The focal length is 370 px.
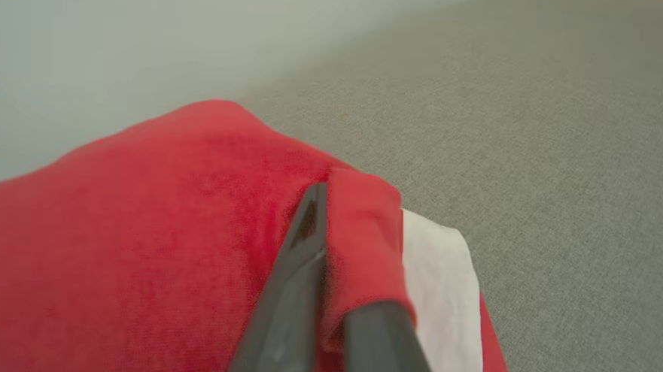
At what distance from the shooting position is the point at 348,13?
59.6cm

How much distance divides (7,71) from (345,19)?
443mm

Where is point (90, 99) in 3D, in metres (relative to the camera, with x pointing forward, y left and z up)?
(0.422, 0.269, 0.097)

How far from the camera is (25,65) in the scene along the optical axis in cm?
36.5

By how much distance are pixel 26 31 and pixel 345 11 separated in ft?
1.359

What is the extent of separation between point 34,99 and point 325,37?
0.391 meters

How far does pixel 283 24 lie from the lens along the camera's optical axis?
536 millimetres

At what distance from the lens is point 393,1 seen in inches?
25.33

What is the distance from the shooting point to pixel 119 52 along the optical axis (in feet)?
1.368

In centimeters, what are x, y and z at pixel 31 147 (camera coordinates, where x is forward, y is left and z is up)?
(40.5, 32.3, 4.1)

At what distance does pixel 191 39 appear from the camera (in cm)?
46.3

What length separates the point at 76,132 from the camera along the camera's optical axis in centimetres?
43.1

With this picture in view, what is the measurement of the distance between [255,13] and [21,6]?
0.829 ft

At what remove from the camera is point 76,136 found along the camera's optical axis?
0.432 metres
